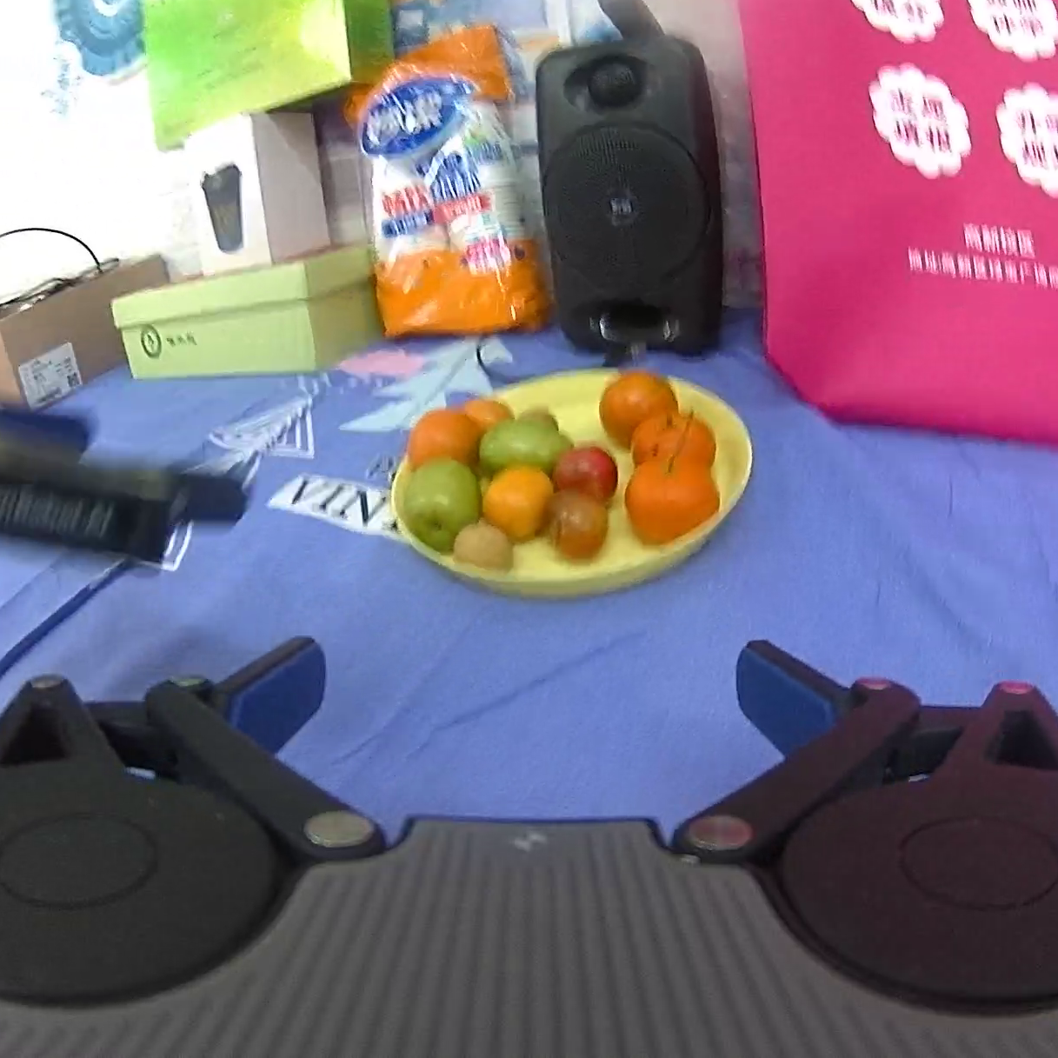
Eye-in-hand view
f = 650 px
Operator: A gripper starting at the camera moves straight at a fixed speed. Which of the black speaker or the largest takes less time to reach?
Robot: The largest
Operator: Moving straight from the camera at a steady speed, which of the black speaker or the largest would be reached sooner?
Robot: The largest
Operator: To retreat from the pink bag at pixel (x=966, y=189), should a gripper at the image's centre head right or left in the picture?
Robot: Left
Operator: Would sliding the green apple at pixel (x=442, y=496) a little leftward in the image bring it nearer to the black speaker?
Robot: No
Operator: To approach the brown carton at pixel (x=51, y=344), should a gripper at the image's centre head right or left in the picture?
Robot: Left
Operator: Using clock directions with 12 straight ahead, is the pale green box at pixel (x=243, y=324) nearer 9 o'clock or 3 o'clock for someone behind the camera facing the same way?
Robot: 9 o'clock
